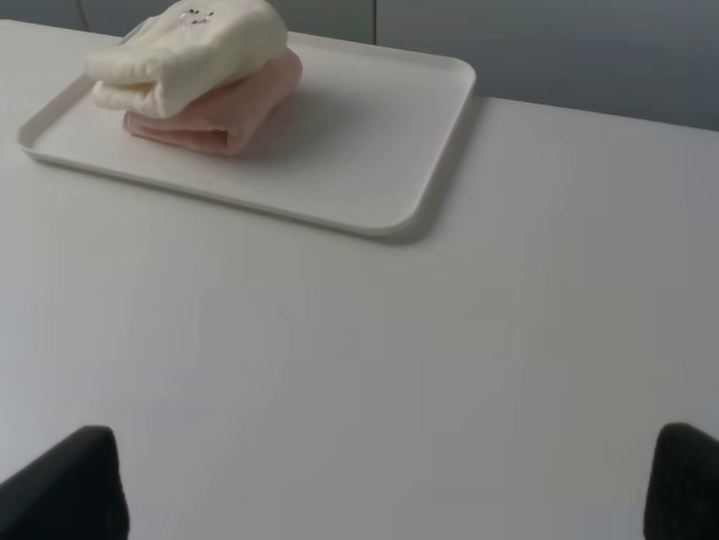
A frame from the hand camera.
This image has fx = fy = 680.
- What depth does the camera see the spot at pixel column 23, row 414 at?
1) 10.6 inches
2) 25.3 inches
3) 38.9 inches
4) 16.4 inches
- 4
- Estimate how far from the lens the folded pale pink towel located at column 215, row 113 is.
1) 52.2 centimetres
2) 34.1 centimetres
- 1
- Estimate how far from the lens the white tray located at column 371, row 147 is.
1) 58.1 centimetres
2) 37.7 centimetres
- 1
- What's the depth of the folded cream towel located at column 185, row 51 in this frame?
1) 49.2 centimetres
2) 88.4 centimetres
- 1
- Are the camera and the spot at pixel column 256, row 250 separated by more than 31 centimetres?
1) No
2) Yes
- 2
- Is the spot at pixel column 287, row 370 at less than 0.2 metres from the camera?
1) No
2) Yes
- 1
